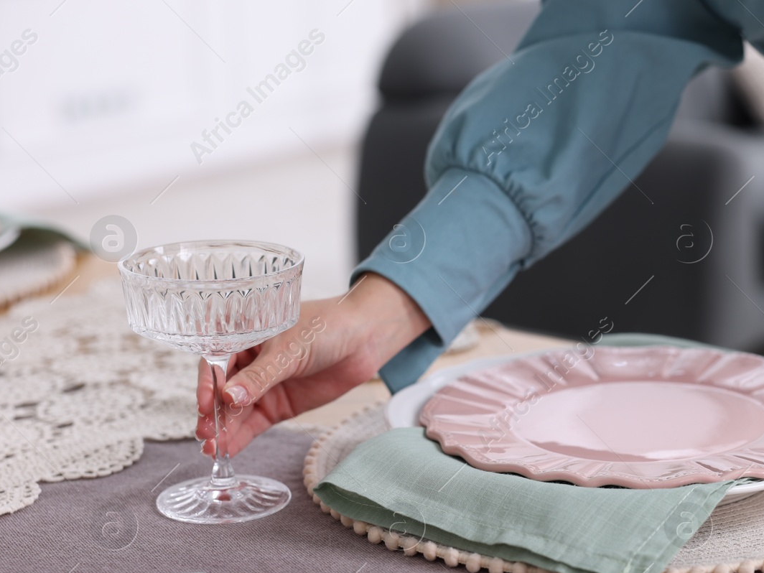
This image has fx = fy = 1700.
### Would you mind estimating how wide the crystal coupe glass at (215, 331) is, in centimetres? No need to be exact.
Approximately 8 cm

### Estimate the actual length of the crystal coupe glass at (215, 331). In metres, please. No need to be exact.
Approximately 0.15 m

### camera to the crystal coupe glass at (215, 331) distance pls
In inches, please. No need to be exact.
Approximately 35 in

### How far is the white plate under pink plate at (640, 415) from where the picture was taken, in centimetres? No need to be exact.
Approximately 94 cm

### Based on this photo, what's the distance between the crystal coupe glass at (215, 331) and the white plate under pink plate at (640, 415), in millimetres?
Approximately 238 mm

